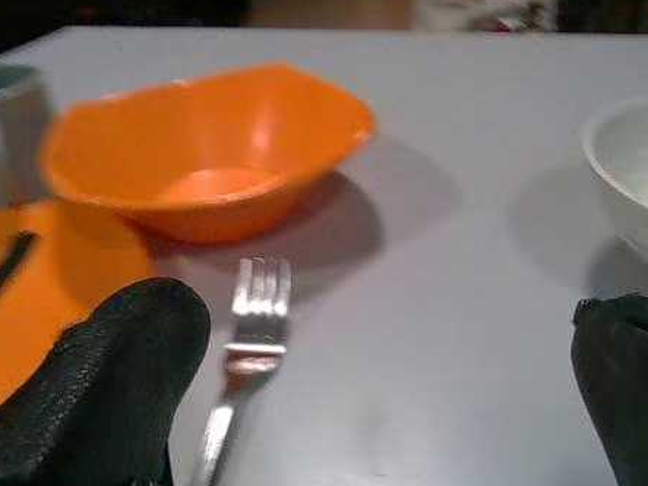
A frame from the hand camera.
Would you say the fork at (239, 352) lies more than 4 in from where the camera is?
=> Yes
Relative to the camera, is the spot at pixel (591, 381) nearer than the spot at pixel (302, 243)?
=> Yes
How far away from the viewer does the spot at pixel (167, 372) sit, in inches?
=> 3.3 in
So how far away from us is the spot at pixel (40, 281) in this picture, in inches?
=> 12.9 in
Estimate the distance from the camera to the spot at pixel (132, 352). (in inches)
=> 3.0 in
